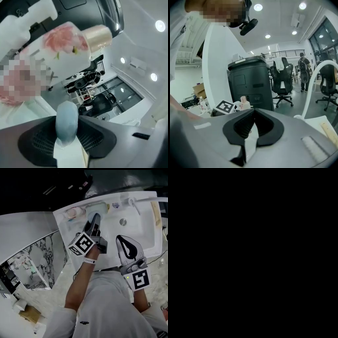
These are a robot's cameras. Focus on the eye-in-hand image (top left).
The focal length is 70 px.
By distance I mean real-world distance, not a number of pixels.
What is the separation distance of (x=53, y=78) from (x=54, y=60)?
22 mm

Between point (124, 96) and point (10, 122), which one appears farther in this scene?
point (124, 96)

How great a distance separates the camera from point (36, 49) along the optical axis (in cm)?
5.3

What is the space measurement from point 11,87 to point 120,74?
23.439 ft

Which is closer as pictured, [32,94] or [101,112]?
[32,94]

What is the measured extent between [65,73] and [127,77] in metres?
6.85

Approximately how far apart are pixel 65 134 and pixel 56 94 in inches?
63.65

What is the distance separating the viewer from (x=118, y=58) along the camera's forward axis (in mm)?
6135

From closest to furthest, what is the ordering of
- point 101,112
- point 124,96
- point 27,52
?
point 27,52 < point 101,112 < point 124,96

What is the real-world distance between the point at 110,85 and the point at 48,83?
21.493ft

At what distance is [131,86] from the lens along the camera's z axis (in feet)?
17.52

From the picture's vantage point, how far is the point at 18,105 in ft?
0.30

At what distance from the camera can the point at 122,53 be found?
5.46 m

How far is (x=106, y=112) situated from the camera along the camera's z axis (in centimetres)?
133.5

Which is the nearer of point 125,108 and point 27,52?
point 27,52

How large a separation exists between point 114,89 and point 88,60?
6.29m

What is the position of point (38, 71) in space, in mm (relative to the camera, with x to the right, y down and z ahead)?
(-49, -14, 61)

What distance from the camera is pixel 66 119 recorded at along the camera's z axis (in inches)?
3.05

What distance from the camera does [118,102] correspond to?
492.6 cm

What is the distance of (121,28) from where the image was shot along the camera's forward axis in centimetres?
32.6

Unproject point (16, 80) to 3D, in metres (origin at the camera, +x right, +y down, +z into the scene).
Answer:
(-0.082, -0.005, 0.057)

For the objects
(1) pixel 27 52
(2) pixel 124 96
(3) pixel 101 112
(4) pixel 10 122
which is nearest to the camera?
(1) pixel 27 52

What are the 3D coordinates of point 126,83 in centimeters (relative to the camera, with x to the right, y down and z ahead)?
(373.9, -1.0, 566.6)
